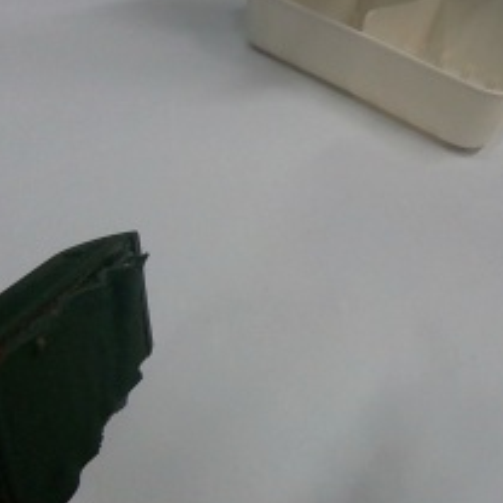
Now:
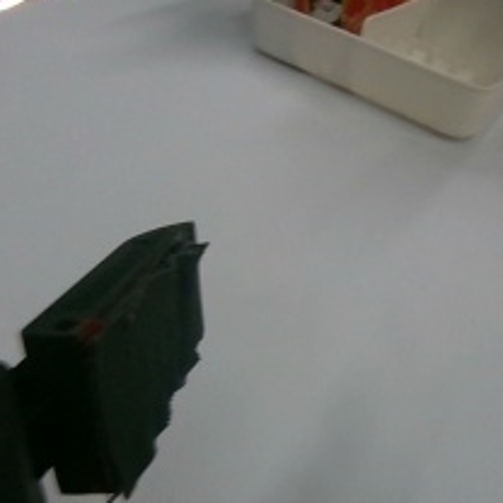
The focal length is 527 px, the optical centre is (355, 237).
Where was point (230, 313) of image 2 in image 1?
[184, 333]
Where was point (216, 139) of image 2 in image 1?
[194, 134]
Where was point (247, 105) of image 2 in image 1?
[235, 101]
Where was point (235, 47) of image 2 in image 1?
[229, 41]
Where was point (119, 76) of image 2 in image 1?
[96, 63]
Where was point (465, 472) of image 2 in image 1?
out of view
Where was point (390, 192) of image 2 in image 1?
[386, 202]
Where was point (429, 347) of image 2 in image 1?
[419, 385]
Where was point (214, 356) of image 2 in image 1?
[155, 386]
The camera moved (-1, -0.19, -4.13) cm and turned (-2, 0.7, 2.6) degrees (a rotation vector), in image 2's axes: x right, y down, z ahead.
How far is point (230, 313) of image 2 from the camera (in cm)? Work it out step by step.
In image 1: (184, 333)
Lens distortion: small
Corrected for the turn = (184, 333) rotated by (2, -0.7, -2.6) degrees = (182, 322)
Disparity in x = 182 - 230 = -48 px
Pixels from centre = 182 - 355 = -173 px
Depth = (focal length * move right - pixels from centre * move ahead) / disparity = (527 * (-1) - (-173) * (-4.13)) / (-48) = (-527 - 714.49) / (-48) = -1241.49 / (-48) = 25.9 cm
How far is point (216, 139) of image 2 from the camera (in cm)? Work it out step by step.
In image 1: (194, 134)
Lens distortion: small
Corrected for the turn = (194, 134) rotated by (2, -0.7, -2.6) degrees = (181, 122)
Disparity in x = 181 - 216 = -35 px
Pixels from centre = 181 - 355 = -174 px
Depth = (focal length * move right - pixels from centre * move ahead) / disparity = (527 * (-1) - (-174) * (-4.13)) / (-35) = (-527 - 718.62) / (-35) = -1245.62 / (-35) = 35.6 cm
